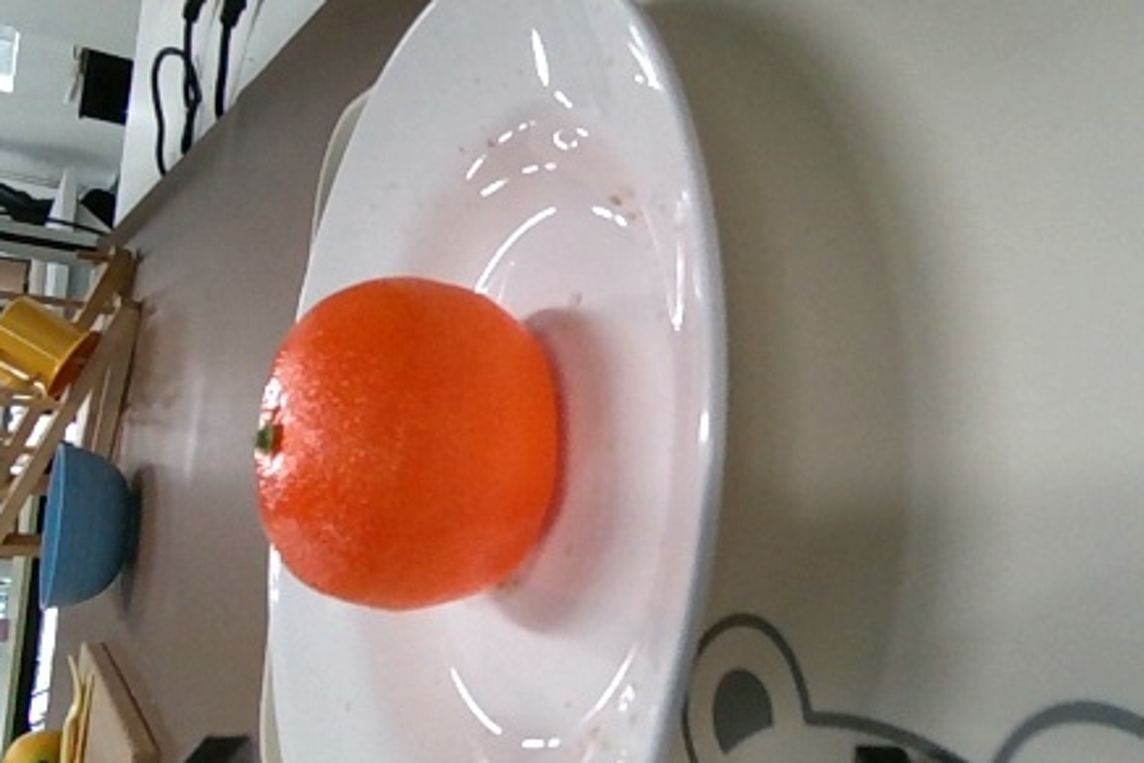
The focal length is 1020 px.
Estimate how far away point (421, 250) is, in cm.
28.5
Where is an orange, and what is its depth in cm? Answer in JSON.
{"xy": [413, 441], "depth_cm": 19.7}
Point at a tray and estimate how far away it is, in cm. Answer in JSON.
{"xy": [1100, 289], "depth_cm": 12.4}
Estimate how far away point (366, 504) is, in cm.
19.8
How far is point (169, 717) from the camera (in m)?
0.58
